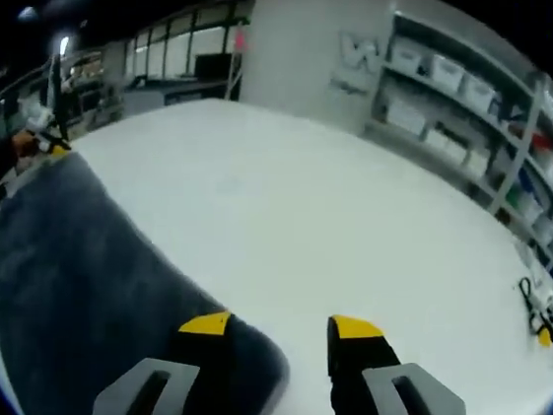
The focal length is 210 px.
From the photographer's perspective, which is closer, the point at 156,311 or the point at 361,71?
the point at 156,311

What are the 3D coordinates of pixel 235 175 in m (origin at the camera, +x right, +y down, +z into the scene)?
(-0.071, -0.055, 0.355)

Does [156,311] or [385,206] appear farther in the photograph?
[385,206]

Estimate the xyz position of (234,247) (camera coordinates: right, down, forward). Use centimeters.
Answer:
(-4.8, 4.6, 23.1)

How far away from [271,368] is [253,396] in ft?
0.097

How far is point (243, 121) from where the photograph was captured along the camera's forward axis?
2.114 feet

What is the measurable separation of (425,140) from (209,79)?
252.8cm

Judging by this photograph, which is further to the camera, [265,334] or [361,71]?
[361,71]

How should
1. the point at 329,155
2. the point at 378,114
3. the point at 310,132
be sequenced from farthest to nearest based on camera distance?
the point at 378,114
the point at 310,132
the point at 329,155

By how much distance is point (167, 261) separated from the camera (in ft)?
0.644

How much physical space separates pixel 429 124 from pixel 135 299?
2.566 m

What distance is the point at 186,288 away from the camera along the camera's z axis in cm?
17.6

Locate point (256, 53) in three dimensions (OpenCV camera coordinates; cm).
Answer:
(-25.0, -201.4, 218.7)

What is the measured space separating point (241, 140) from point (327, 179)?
0.239 meters

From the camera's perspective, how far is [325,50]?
6.158 ft

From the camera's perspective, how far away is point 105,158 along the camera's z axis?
364mm

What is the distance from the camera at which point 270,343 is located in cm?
14.9

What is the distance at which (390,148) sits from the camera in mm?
2026

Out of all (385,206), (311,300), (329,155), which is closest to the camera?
(311,300)

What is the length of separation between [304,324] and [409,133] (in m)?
2.067

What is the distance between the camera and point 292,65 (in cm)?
213.4

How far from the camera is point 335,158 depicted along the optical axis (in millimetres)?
502

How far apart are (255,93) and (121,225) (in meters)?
2.766
